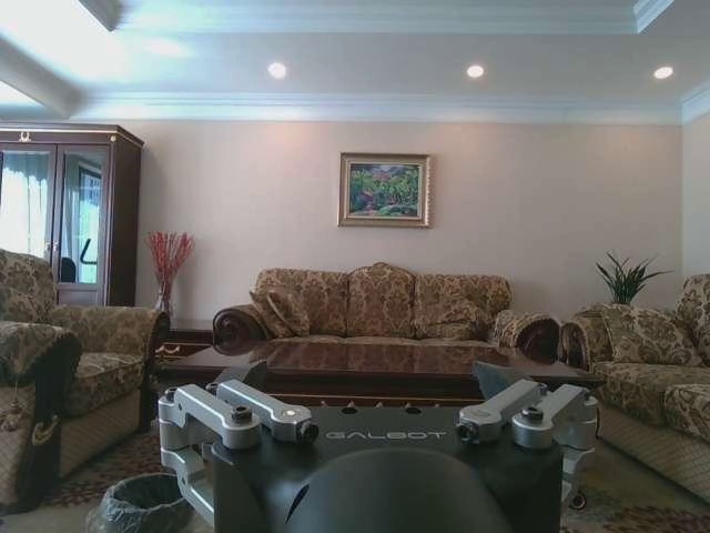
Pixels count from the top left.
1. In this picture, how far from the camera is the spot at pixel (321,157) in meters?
It's roughly 3.85 m from the lens.
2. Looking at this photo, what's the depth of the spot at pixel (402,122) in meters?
That's 3.85 m.
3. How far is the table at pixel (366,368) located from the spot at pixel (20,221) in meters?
Somewhere around 3.39 m.
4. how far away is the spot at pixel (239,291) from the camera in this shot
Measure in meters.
The camera is 3.82 m from the spot at pixel (239,291).
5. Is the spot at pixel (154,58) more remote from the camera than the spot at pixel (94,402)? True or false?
True
